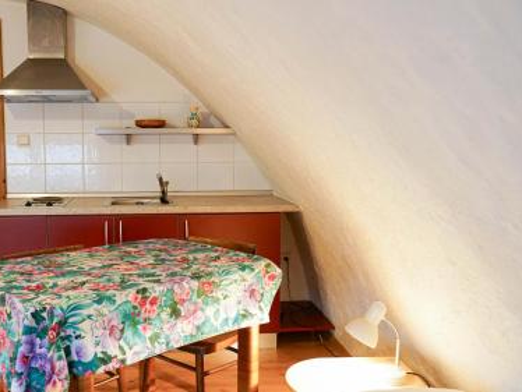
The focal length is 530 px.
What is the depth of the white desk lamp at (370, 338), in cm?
190.6
